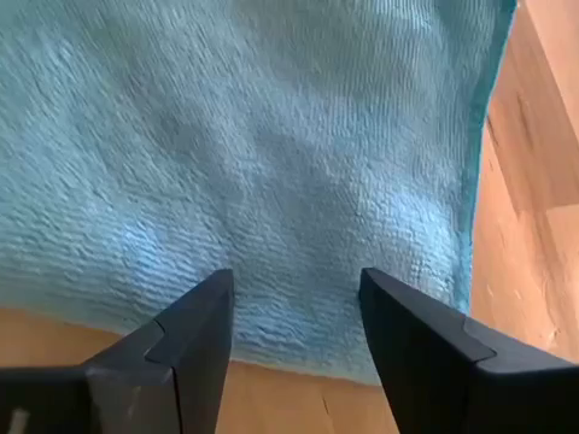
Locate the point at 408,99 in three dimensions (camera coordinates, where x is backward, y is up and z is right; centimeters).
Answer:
(-15.2, 4.5, 4.5)

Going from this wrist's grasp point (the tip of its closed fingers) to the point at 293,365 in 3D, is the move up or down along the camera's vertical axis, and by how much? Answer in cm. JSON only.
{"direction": "down", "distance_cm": 2.6}

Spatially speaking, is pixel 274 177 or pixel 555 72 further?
pixel 555 72

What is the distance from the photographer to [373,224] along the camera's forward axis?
133 mm

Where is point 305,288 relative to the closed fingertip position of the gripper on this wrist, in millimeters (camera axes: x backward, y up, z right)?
(-14, -4, 2)

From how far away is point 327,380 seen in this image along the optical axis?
12.1 centimetres

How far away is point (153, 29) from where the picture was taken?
0.428 ft

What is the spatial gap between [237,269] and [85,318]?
45 millimetres

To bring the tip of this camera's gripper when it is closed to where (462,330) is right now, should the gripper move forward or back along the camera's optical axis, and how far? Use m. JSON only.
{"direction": "back", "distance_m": 0.038}

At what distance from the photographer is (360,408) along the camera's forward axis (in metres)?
0.12

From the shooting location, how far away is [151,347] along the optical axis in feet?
0.20

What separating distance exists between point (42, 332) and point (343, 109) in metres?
0.12

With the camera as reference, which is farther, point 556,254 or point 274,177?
point 556,254

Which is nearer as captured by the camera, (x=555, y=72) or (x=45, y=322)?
(x=45, y=322)

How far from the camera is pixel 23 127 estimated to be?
113 millimetres

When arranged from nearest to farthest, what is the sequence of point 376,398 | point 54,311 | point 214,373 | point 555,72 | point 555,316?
point 214,373 < point 54,311 < point 376,398 < point 555,316 < point 555,72

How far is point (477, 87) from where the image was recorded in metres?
0.16

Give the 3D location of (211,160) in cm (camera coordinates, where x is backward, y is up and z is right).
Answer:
(-12.5, 1.8, -2.5)

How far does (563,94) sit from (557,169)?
0.04 meters

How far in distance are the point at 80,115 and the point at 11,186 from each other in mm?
30

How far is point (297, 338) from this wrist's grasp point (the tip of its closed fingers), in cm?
2.0

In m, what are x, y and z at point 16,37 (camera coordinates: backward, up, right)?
(-0.119, 0.057, -0.087)

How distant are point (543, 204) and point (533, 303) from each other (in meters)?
0.04

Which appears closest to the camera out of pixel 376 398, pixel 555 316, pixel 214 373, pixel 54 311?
pixel 214 373

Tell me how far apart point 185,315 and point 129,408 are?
0.03 metres

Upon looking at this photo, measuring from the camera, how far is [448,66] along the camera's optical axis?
161 mm

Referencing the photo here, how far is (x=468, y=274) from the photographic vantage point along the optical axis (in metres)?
0.14
